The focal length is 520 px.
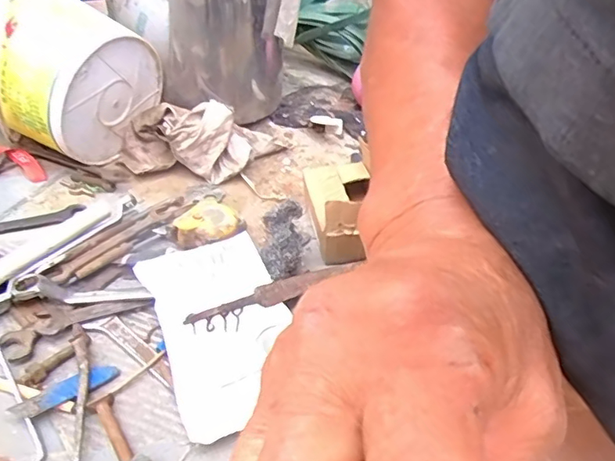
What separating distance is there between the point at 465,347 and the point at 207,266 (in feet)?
1.377

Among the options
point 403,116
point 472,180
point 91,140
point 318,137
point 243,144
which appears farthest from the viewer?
point 318,137

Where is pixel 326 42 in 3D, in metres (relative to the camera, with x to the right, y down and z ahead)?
(0.036, -0.352, 0.982)

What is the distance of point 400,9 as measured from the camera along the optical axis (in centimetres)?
25.2

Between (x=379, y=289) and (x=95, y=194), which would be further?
(x=95, y=194)

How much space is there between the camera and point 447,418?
103mm

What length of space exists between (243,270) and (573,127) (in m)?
0.428

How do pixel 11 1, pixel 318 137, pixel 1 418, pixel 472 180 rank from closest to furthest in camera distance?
pixel 472 180, pixel 1 418, pixel 11 1, pixel 318 137

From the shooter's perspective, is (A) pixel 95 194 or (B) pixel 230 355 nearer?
(B) pixel 230 355

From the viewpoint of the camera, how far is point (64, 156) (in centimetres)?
65.0

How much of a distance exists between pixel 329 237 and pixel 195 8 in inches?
13.82

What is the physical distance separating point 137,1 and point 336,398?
684mm

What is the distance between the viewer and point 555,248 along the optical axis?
0.454 feet

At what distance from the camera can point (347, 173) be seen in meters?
0.631

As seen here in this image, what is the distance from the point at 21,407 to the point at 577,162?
431 millimetres

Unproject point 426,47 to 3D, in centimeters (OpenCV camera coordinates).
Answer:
(5.3, -8.2, 23.5)

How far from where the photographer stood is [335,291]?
12.6 cm

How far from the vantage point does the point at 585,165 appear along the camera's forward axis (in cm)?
11.0

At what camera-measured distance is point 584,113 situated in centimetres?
10.8

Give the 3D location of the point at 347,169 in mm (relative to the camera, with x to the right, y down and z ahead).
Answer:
(48, -73, 634)

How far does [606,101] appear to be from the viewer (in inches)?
4.09
